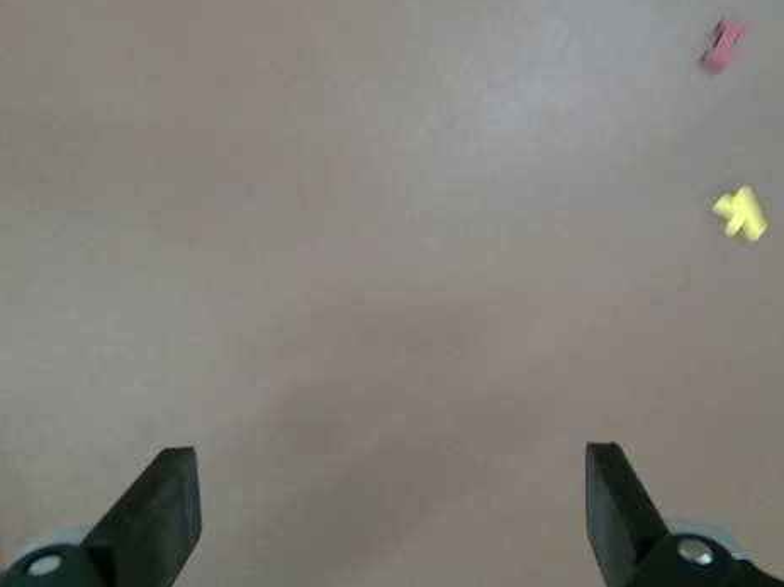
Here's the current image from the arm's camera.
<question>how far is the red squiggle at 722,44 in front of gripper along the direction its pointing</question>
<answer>28.9 cm</answer>
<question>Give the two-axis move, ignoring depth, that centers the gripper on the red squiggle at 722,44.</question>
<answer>20.4 cm to the right and 13.9 cm up</answer>
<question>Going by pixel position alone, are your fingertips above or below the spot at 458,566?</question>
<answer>above</answer>
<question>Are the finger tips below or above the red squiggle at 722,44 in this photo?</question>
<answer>below</answer>
